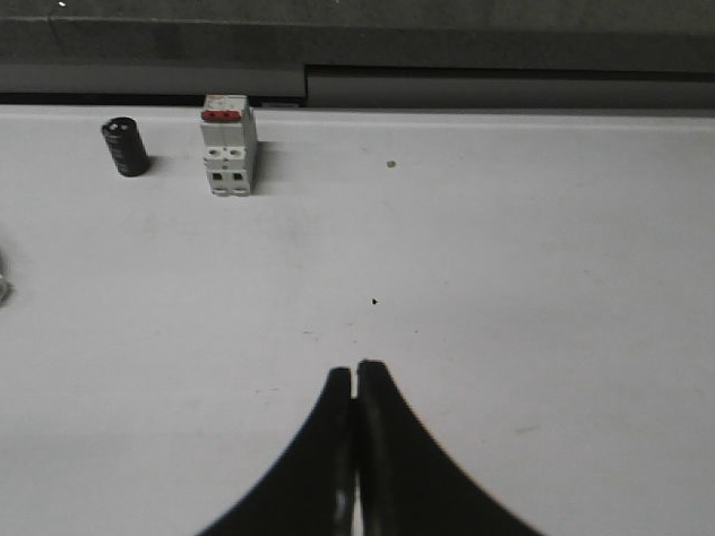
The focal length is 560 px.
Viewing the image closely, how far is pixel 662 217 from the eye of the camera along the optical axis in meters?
0.498

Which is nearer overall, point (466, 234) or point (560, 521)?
point (560, 521)

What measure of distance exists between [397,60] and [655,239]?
11.15 inches

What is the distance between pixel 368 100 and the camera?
0.593 meters

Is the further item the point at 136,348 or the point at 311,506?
the point at 136,348

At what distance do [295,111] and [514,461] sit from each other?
0.406 metres

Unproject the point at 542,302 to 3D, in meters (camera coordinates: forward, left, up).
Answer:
(0.433, -0.143, -0.026)

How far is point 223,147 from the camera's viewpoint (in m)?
0.477

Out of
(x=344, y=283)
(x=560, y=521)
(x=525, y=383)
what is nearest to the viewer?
(x=560, y=521)

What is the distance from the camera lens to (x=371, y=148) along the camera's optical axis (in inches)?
21.78

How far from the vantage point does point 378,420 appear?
89 mm

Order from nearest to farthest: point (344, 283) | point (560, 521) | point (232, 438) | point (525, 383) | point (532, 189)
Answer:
1. point (560, 521)
2. point (232, 438)
3. point (525, 383)
4. point (344, 283)
5. point (532, 189)

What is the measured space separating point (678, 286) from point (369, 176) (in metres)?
0.274

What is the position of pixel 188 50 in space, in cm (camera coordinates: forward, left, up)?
(52.6, 16.0, 20.6)

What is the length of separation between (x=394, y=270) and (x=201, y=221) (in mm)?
173

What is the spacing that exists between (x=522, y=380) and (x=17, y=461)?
1.067 ft

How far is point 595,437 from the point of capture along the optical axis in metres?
0.362

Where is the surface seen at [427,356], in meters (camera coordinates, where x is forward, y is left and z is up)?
(0.398, -0.050, -0.063)

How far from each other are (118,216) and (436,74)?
13.34 inches

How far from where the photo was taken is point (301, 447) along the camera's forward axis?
0.270 feet

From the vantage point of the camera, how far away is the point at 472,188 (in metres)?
0.518

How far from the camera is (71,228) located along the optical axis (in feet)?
1.547

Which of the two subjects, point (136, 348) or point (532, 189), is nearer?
point (136, 348)
